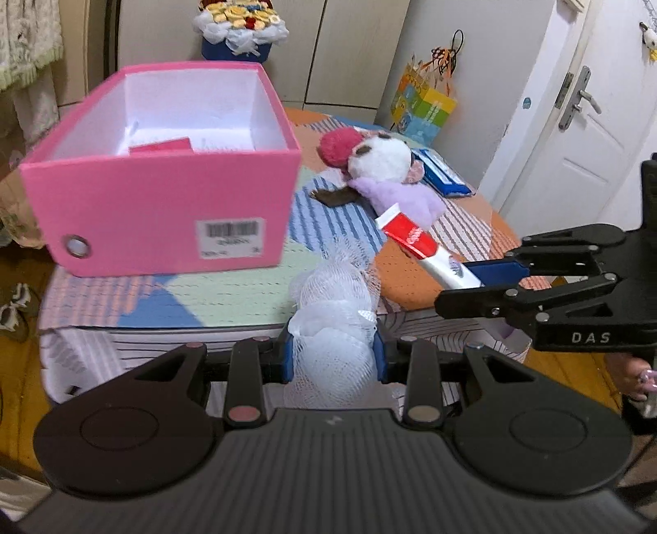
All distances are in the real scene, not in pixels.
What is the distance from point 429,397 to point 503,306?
4.16 inches

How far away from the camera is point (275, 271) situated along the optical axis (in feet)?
0.84

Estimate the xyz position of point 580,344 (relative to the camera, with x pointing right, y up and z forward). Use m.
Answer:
(0.117, -0.043, 0.104)

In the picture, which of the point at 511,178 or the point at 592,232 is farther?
the point at 511,178

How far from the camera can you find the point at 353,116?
1.22m

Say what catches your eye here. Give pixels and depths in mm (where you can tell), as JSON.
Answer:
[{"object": "patchwork-covered counter", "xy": [185, 292], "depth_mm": 219}, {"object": "pink box", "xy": [164, 206], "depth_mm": 179}, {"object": "plush toy", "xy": [386, 173], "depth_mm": 356}, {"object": "toothpaste tube", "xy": [423, 251], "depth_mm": 189}, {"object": "white mesh bath pouf", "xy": [335, 312]}]

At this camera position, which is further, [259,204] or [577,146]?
[577,146]

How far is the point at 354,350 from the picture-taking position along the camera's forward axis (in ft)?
0.40

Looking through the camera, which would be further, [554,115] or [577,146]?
[577,146]

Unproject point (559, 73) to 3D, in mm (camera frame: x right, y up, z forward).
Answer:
(626, 493, 551)

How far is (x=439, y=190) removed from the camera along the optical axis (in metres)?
0.43

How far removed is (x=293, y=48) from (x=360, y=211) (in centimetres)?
89.9

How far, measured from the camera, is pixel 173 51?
0.74 m

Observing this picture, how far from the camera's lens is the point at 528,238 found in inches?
7.91

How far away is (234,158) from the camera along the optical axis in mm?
171

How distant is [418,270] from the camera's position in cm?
30.2

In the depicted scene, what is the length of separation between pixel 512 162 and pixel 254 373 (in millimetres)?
919

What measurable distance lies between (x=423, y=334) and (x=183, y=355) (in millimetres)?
206
